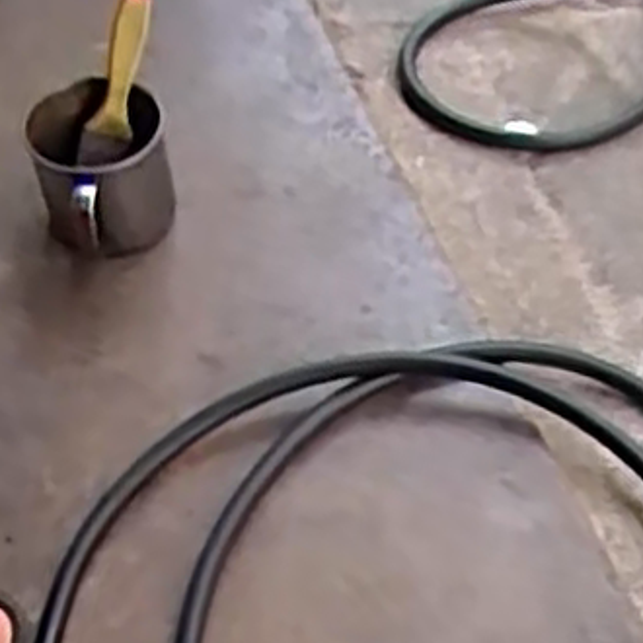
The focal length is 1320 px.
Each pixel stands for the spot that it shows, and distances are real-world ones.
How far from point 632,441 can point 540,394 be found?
62 millimetres

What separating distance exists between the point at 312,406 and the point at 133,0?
0.277m

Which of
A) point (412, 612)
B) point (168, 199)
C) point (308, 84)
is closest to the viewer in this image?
point (412, 612)

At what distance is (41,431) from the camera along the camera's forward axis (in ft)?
2.636

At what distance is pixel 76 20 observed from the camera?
105.1cm

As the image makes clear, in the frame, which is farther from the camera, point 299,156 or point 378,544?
point 299,156

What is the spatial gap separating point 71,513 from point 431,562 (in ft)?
0.682

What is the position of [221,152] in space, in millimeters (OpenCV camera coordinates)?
(-71, -119, 961)

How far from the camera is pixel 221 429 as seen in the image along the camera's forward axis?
2.591 ft

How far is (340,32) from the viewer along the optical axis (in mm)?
1067

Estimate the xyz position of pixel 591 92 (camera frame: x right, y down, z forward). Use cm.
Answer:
(20.8, -17.6, 101.8)

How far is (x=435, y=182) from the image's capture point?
3.104 ft

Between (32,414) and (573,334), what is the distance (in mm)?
344

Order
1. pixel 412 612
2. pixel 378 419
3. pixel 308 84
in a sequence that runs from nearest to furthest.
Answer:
pixel 412 612, pixel 378 419, pixel 308 84

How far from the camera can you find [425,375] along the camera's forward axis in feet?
2.624

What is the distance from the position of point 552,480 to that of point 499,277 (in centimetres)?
16.6

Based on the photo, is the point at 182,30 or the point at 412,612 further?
the point at 182,30

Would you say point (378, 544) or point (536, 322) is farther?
point (536, 322)

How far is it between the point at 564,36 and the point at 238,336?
0.408 metres

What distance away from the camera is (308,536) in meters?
0.737

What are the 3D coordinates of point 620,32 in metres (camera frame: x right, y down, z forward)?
(0.248, -0.240, 1.098)

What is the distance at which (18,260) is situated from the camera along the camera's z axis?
0.903 m

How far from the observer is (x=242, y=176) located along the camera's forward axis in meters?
0.945
